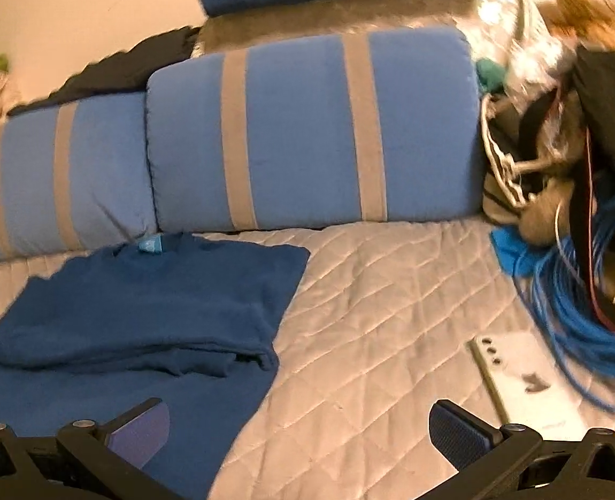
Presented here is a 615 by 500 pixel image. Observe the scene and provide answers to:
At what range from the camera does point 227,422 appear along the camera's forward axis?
317 millimetres

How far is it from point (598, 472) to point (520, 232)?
511 mm

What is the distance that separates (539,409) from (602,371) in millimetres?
91

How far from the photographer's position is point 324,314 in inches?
17.80

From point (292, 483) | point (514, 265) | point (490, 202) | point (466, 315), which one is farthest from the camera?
point (490, 202)

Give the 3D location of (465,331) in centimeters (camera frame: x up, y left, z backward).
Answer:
(-8.2, -16.6, -39.1)

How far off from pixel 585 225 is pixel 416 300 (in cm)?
22.5

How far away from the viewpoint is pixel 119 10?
0.858 m

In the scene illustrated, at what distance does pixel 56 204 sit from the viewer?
69.2 cm

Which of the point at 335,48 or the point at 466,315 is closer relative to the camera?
the point at 466,315

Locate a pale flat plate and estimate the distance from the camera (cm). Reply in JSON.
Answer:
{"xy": [524, 376], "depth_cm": 31.4}

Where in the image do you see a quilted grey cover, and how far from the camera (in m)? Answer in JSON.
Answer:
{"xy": [385, 316], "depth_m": 0.428}

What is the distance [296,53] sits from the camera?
0.607m

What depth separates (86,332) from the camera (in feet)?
1.503

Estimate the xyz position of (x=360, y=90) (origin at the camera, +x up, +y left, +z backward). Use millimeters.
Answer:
(251, -82, -589)

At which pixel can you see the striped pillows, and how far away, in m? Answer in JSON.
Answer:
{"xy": [305, 135], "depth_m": 0.614}

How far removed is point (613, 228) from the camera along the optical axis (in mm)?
394

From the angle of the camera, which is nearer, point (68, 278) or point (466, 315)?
point (466, 315)

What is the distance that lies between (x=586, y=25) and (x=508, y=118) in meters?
0.388

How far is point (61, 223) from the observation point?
705mm
